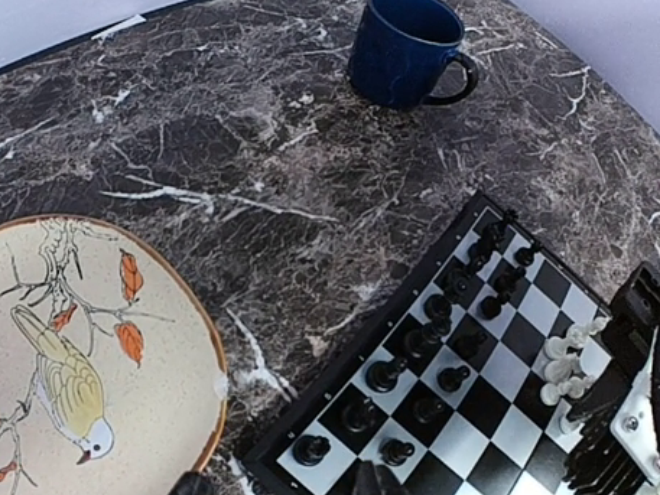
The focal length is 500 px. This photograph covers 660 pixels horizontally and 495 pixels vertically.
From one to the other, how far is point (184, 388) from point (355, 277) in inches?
5.58

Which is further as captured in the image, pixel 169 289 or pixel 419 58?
pixel 419 58

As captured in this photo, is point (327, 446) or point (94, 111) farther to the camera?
point (94, 111)

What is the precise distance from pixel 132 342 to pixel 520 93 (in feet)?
1.581

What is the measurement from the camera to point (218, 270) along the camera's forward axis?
0.319 metres

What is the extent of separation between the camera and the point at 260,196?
0.357m

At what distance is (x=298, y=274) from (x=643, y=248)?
37.2 centimetres

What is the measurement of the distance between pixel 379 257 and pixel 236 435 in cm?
16.1

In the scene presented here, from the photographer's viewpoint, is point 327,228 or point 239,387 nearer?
point 239,387

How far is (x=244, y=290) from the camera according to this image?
1.037 feet

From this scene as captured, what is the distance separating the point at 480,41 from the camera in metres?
0.561

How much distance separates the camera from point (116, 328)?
0.270 metres

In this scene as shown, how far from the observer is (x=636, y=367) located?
225 mm

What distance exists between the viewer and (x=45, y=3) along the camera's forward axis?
35.7cm

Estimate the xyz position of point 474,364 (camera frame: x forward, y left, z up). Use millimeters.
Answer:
(314, -96, -77)

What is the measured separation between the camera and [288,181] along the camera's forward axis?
0.370 metres

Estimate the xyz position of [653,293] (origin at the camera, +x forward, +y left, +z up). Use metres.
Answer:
(0.244, -0.187, -0.028)

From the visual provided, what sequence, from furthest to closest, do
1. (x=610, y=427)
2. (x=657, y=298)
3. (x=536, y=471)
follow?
(x=536, y=471), (x=657, y=298), (x=610, y=427)

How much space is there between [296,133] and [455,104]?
0.180 m

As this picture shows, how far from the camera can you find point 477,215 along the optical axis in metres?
0.382

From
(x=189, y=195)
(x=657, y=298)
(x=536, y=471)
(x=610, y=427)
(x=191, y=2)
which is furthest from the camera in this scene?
(x=191, y=2)

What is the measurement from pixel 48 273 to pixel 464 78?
1.457 ft

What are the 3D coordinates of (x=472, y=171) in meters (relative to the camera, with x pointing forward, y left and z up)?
(0.432, -0.130, 0.068)
